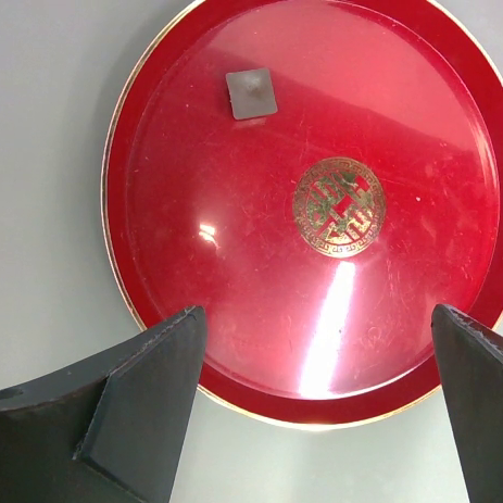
Question: Q: how far are the fingertips from the gold emblem seen at (337, 206), in centimeters?
Answer: Around 16.2 cm.

